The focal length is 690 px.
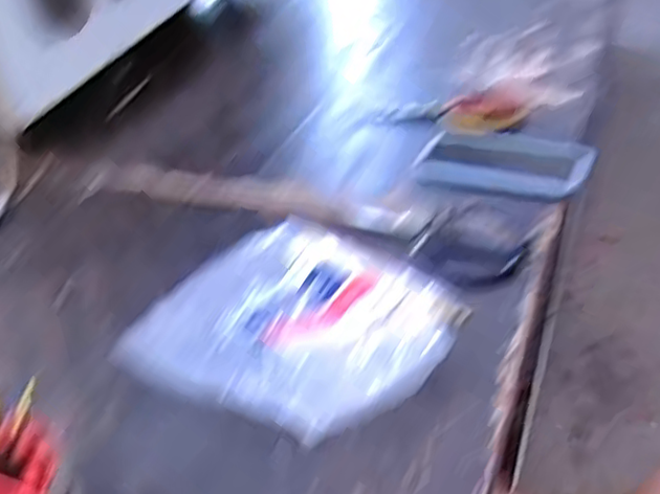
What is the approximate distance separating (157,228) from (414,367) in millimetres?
349

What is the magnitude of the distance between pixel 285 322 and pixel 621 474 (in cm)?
76.9

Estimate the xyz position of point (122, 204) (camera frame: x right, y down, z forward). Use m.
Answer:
(-0.229, -0.047, 0.763)

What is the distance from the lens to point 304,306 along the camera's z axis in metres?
0.569

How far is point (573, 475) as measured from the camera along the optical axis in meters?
1.075

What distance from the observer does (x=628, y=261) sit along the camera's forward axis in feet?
4.386

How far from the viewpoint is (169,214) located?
0.741m

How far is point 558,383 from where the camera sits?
1.161 meters

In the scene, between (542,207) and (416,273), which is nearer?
(416,273)

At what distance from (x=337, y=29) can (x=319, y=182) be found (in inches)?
42.14

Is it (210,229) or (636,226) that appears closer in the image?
(210,229)

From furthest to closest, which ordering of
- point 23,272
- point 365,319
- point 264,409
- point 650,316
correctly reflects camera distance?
point 650,316
point 23,272
point 365,319
point 264,409

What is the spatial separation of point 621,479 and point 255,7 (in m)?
1.036

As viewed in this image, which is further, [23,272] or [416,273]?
[23,272]

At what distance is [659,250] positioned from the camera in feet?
5.949

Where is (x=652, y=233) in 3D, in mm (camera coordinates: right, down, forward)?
(847, -34, 1821)

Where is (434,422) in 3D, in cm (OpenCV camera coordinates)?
(7.6, 12.8, 50.5)

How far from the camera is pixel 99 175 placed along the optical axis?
0.802 m

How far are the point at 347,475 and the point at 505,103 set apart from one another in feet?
1.795

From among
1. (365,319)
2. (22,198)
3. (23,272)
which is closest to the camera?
(365,319)

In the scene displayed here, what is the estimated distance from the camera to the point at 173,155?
105.4 cm

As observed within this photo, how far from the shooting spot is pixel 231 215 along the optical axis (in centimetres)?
72.3

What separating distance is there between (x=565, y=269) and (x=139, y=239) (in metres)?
0.849
